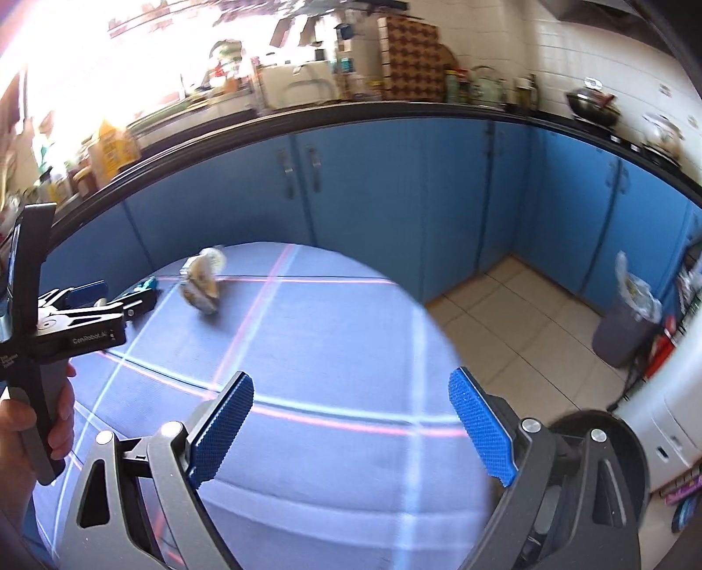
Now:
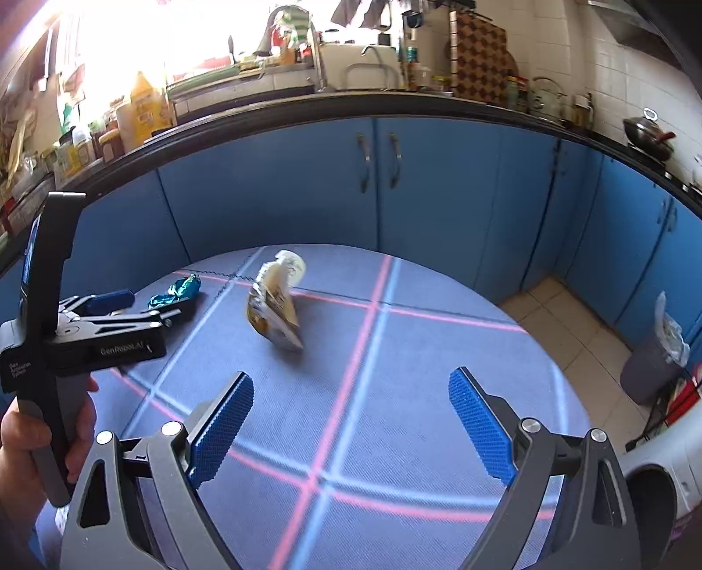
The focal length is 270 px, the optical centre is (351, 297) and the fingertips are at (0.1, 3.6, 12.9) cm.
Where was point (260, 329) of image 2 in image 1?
[191, 302]
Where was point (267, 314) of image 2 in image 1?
[193, 290]
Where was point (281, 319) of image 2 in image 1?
[202, 293]
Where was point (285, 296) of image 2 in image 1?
[209, 279]
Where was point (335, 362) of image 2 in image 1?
[237, 317]
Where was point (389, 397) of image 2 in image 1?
[268, 336]
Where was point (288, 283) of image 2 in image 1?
[213, 272]
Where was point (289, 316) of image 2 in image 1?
[210, 291]
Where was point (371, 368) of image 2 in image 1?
[261, 319]
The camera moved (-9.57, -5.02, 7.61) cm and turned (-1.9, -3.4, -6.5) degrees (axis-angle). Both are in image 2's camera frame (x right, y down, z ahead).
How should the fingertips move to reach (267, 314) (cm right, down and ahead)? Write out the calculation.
In image 1: (193, 290)
Lens distortion: too large to triangulate
Depth by eye: about 18.9 cm
Right of the camera: about -6.1 cm
Down from the camera: about 1.2 cm
From the fingertips = (right, down, depth) - fingertips = (-6.1, 1.2, 18.9) - (0.1, 3.6, 12.9) = (-6.2, -2.4, 6.0) cm
Between the fingers? no
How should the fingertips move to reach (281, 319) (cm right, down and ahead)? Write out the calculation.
In image 1: (202, 293)
Lens distortion: too large to triangulate
Depth by eye: about 19.2 cm
Right of the camera = (x - centre x) * depth / focal length = (281 - 351) * 19.2 / 270 = -5.0 cm
Down from the camera = (y - centre y) * depth / focal length = (319 - 297) * 19.2 / 270 = 1.6 cm
From the fingertips = (right, down, depth) - fingertips = (-5.0, 1.6, 19.2) - (0.1, 3.6, 12.9) = (-5.1, -2.0, 6.3) cm
Between the fingers? no
